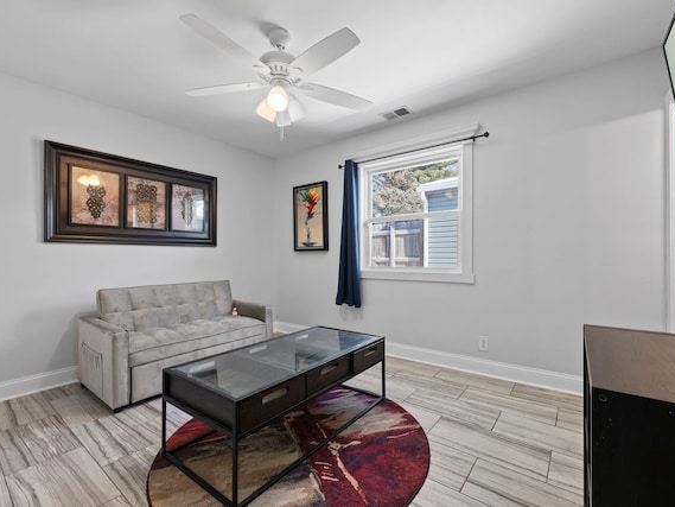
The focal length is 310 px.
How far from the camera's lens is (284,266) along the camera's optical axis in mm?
4532

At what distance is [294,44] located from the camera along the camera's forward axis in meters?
2.13

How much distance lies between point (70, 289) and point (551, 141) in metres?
4.29

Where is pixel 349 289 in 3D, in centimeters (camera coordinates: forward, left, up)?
(366, -14, -41)

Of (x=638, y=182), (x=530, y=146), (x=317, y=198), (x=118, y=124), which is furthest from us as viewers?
(x=317, y=198)

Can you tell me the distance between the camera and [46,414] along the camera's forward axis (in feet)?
7.36

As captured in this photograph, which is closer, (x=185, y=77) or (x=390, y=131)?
(x=185, y=77)

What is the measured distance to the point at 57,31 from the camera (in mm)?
2057

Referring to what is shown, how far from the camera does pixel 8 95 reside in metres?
2.56

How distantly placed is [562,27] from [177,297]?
3.77 meters

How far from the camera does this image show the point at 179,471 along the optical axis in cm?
162

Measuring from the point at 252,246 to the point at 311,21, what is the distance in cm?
293

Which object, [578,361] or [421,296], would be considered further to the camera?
[421,296]

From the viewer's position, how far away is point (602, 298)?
230cm

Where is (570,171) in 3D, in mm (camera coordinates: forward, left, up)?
(2427, -1837, 646)

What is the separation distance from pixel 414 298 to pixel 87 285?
10.2 ft

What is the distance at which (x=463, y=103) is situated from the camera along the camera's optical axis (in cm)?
294

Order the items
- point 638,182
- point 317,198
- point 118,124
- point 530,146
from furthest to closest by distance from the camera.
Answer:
1. point 317,198
2. point 118,124
3. point 530,146
4. point 638,182

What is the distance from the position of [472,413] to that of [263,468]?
4.67ft

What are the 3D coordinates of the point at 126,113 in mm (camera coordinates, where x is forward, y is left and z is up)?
(3180, 2090, 1389)

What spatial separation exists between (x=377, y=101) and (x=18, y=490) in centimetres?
346

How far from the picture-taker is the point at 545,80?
8.30ft

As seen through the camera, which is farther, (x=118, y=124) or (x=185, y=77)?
(x=118, y=124)
